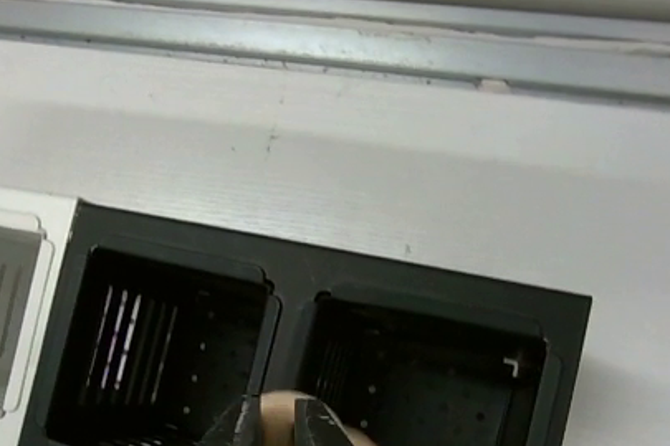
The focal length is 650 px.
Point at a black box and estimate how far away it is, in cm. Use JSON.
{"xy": [176, 317], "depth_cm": 33.1}
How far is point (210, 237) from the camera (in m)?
0.238
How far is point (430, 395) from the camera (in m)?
0.320
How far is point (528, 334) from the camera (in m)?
0.204
